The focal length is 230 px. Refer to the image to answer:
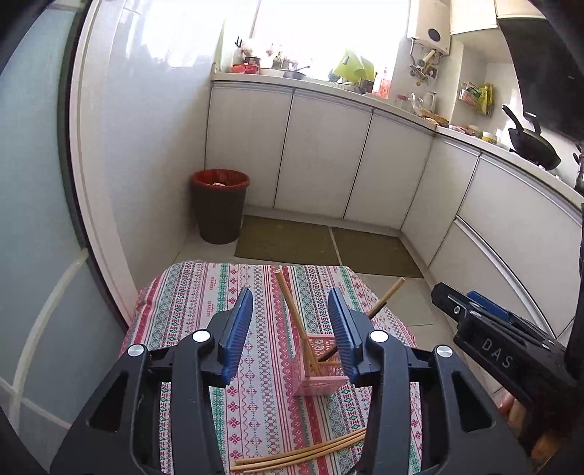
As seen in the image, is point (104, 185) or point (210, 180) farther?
point (210, 180)

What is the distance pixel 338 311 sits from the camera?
96mm

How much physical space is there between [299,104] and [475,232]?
3.160 feet

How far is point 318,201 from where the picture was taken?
3.981 ft

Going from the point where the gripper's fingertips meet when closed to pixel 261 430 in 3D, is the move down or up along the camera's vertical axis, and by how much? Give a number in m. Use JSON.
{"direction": "down", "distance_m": 0.255}

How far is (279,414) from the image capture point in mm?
276

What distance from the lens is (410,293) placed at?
0.95 m

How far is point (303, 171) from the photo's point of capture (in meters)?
1.11

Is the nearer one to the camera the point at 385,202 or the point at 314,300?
the point at 314,300

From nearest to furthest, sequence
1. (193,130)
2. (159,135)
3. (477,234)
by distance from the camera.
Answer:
(159,135) < (477,234) < (193,130)

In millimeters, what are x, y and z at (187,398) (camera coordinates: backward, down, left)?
(-46, 44, 29)

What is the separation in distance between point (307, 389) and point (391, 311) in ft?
2.28

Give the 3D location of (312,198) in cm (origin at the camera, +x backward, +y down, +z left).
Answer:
(-119.9, -22.0, -11.1)

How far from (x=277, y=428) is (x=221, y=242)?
2.886ft

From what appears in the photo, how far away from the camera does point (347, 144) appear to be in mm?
1028

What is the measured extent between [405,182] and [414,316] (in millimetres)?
735

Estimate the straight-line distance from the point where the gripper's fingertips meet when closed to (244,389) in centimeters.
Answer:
28.2

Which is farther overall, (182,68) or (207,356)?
(182,68)

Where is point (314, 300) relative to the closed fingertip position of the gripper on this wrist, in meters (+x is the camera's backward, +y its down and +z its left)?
(-0.363, 0.103, -0.052)

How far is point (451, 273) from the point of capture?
821mm

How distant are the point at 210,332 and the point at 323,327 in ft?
1.32

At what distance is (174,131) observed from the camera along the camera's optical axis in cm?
64.3

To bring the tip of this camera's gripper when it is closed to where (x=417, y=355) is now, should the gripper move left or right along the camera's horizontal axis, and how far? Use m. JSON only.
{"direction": "right", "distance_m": 0.049}

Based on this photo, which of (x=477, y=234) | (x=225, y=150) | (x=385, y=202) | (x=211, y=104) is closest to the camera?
(x=477, y=234)

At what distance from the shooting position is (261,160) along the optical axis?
1.07 meters

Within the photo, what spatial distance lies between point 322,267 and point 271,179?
69.6 cm

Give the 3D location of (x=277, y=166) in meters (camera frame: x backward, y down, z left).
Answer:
(-1.093, -0.367, 0.072)
